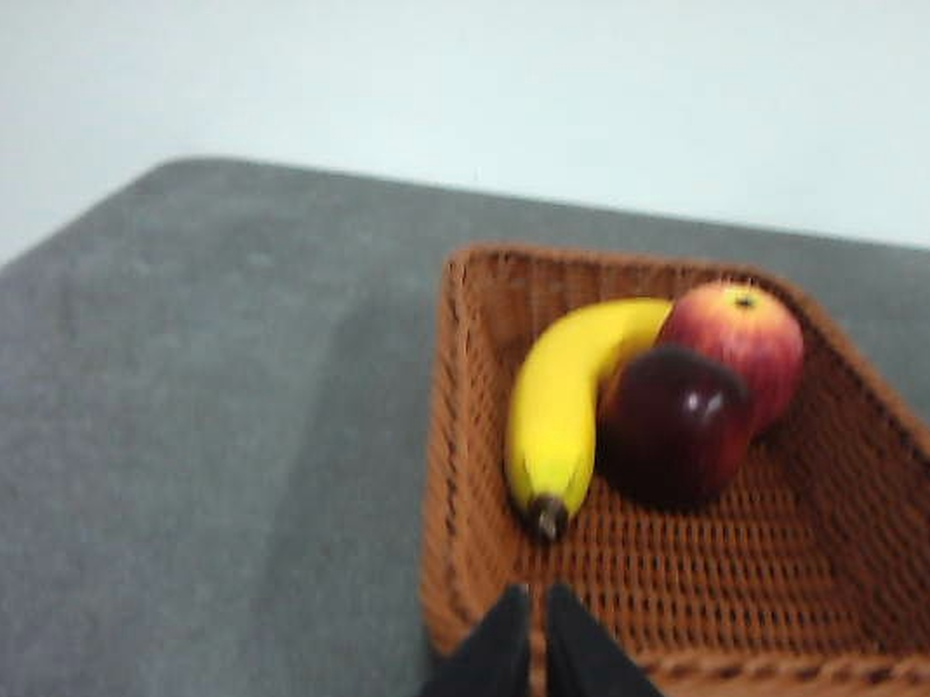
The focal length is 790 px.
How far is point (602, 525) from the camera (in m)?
0.318
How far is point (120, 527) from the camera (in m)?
0.297
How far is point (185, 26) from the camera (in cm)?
63.2
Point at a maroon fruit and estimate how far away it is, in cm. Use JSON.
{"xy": [673, 424], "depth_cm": 30.6}
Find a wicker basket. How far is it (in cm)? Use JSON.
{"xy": [491, 574], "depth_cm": 24.7}
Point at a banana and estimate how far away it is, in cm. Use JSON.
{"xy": [555, 409], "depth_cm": 31.4}
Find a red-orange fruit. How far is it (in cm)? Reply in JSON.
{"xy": [734, 339], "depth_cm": 34.3}
